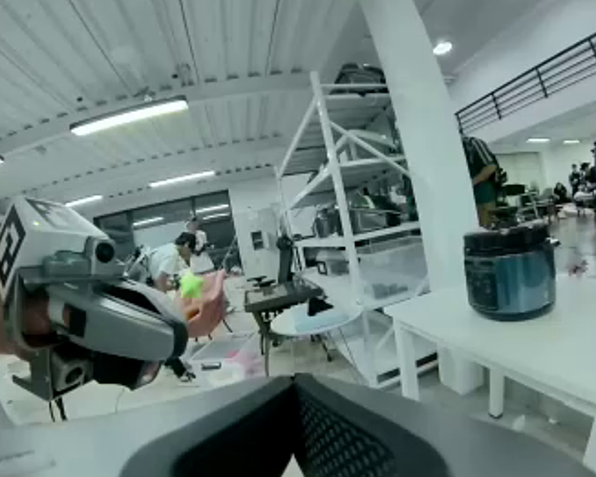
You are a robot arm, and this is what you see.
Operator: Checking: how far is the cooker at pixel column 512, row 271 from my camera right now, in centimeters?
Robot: Roughly 59.1 centimeters.
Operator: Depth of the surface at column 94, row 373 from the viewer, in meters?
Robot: About 0.185 meters.
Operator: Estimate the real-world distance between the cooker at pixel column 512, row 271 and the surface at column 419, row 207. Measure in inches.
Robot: Estimated: 39.1 inches.
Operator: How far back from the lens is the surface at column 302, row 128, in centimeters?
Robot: About 194.6 centimeters from the camera.
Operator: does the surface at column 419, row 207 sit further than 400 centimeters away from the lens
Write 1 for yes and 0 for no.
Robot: 0
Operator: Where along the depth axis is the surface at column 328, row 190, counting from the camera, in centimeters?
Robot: It's about 248.3 centimeters away.
